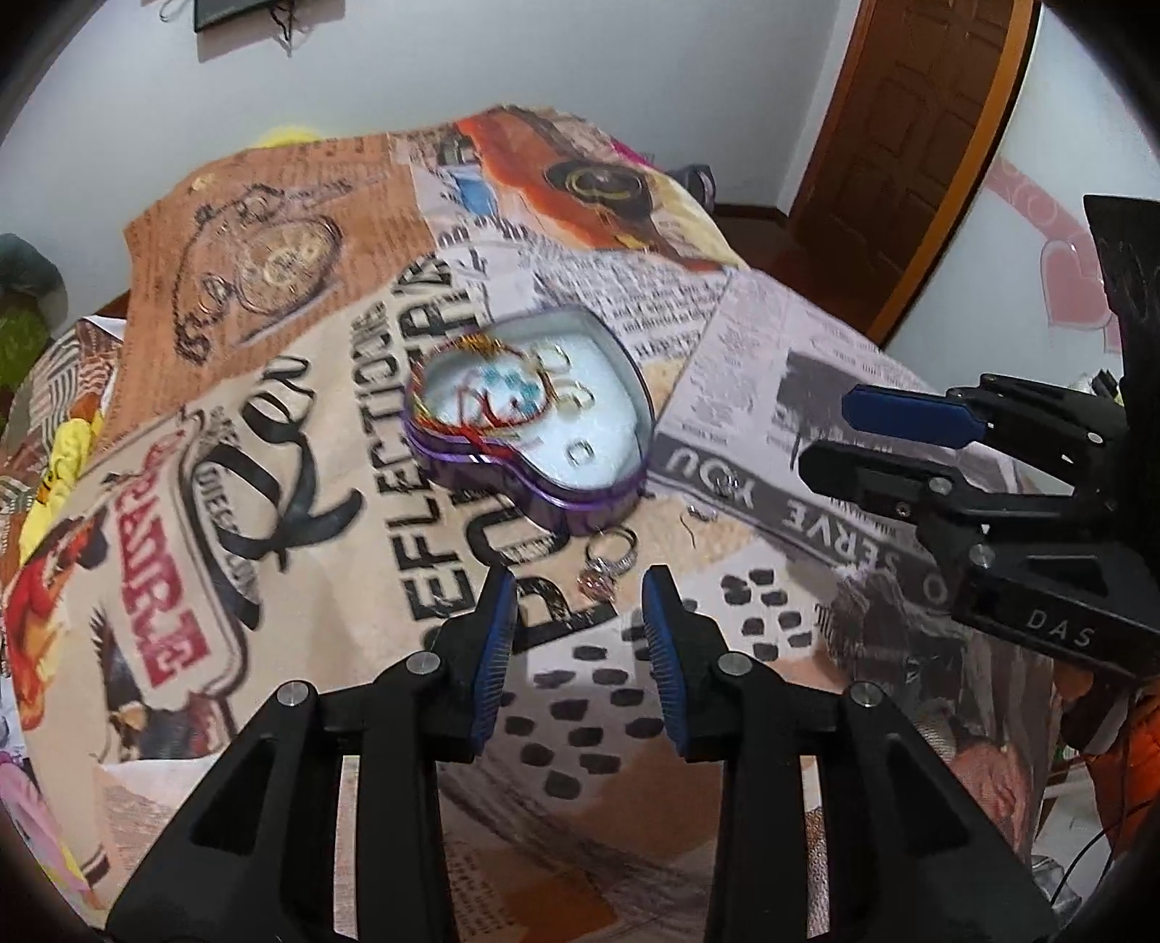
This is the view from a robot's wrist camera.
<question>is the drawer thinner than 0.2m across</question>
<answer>I don't see any drawer in this image.</answer>
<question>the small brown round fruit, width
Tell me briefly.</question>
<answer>I can't see the small brown round fruit here.</answer>
